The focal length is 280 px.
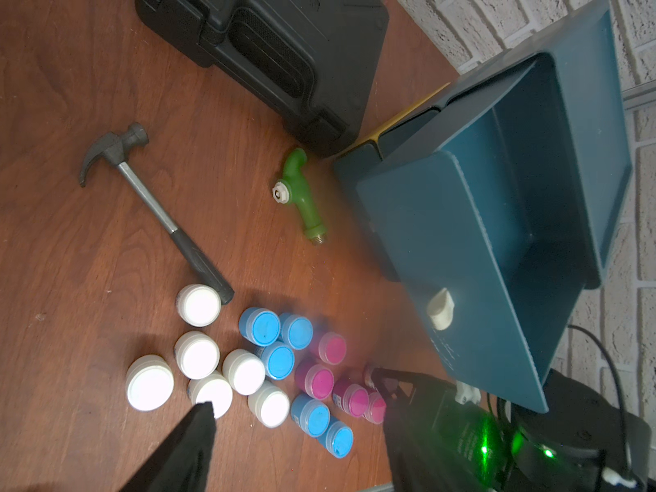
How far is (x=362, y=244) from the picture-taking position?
0.404 meters

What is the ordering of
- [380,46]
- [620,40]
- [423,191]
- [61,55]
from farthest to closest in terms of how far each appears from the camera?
1. [620,40]
2. [380,46]
3. [61,55]
4. [423,191]

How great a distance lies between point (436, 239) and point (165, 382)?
225 millimetres

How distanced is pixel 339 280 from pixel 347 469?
0.784 feet

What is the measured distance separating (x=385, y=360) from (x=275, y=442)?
0.194 m

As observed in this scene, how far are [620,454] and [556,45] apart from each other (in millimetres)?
254

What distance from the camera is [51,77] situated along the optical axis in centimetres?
20.1

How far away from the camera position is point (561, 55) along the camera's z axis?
20.1 centimetres

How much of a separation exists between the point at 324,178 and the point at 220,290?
189mm

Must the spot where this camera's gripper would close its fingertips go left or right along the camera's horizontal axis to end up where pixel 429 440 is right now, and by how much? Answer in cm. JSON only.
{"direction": "right", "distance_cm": 3.5}

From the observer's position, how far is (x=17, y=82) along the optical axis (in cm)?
18.9

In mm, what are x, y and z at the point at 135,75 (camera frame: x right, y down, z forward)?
(-174, -145, 237)

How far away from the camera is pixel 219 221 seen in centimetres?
27.8

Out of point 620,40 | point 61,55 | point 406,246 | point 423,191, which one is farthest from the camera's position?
point 620,40

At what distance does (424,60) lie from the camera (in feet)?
1.702

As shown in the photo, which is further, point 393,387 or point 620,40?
point 620,40

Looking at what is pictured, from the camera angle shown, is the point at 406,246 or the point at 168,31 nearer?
the point at 406,246

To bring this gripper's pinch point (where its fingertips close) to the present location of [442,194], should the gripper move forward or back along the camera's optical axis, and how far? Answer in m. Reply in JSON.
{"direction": "forward", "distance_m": 0.056}

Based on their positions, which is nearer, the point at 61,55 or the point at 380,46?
the point at 61,55

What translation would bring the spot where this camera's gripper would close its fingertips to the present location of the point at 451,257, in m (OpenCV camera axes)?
(0.079, -0.046, 0.074)

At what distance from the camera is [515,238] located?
31.2 cm

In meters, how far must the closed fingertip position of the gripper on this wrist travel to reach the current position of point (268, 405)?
0.202

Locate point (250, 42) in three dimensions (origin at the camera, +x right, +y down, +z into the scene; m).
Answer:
(-0.076, -0.183, 0.264)

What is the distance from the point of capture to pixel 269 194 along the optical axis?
0.314 m

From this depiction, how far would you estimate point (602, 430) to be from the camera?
20.7 cm

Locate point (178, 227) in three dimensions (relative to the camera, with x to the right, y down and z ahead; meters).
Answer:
(-0.140, -0.016, 0.246)

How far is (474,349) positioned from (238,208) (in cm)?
24.2
